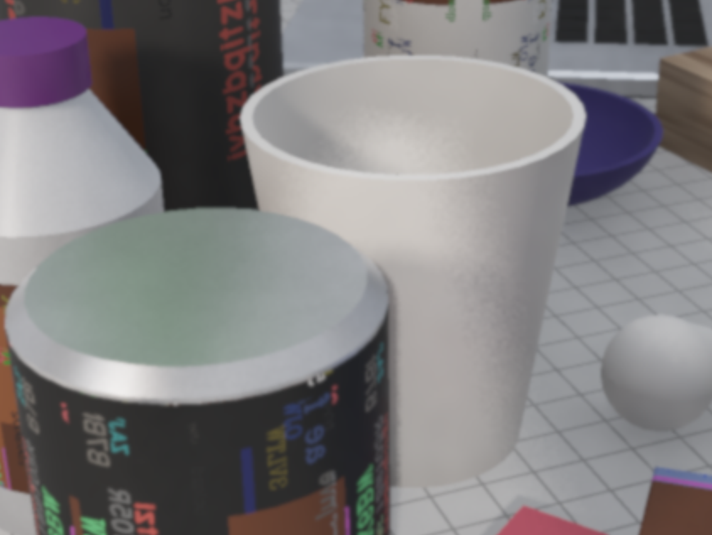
What's the 3D distance the bulb seen at 680,367 to the cup seen at 434,228 (cm)? Return JSON. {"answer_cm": 9.7}
How far into the scene is pixel 697,410, counting from the camera (cm)? Return JSON. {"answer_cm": 41.8}
How much larger is the depth of the bulb seen at 680,367 than that of pixel 41,351 (cm)? Return JSON. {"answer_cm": 14.7}
camera to the cup seen at 434,228 distance pls
Give it in cm. Return JSON. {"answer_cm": 35.9}
What depth would a depth sensor at the camera report for pixel 331,486 (cm)? Return JSON. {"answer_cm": 27.4}
